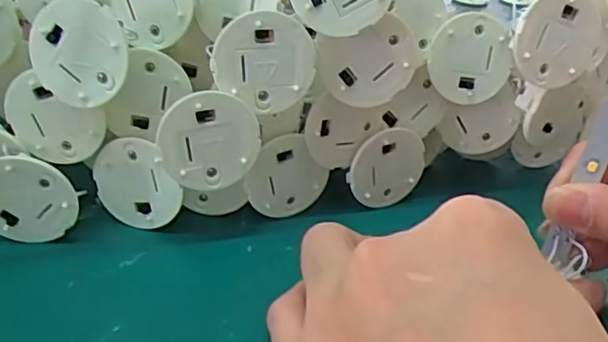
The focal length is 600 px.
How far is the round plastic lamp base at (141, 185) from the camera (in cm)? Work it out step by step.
Edge pixels: (137, 137), (137, 228)
Physical size ≈ 3.7 cm
Size in pixels = 228 - 137 = 91 px
Depth = focal length × physical size / size in pixels = 600 × 3.7 / 91 = 24.4 cm
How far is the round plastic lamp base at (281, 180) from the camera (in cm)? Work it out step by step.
Edge pixels: (250, 203), (313, 159)
Physical size ≈ 3.4 cm
Size in pixels = √((313 - 250)² + (203 - 159)²) = 77 px
Depth = focal length × physical size / size in pixels = 600 × 3.4 / 77 = 26.5 cm
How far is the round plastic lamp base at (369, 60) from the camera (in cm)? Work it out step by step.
Edge pixels: (321, 78), (419, 47)
Physical size ≈ 4.1 cm
Size in pixels = √((419 - 321)² + (78 - 47)²) = 103 px
Depth = focal length × physical size / size in pixels = 600 × 4.1 / 103 = 23.9 cm
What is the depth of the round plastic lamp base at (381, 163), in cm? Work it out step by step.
Edge pixels: (385, 128), (385, 207)
Physical size ≈ 3.6 cm
Size in pixels = 207 - 128 = 79 px
Depth = focal length × physical size / size in pixels = 600 × 3.6 / 79 = 27.3 cm
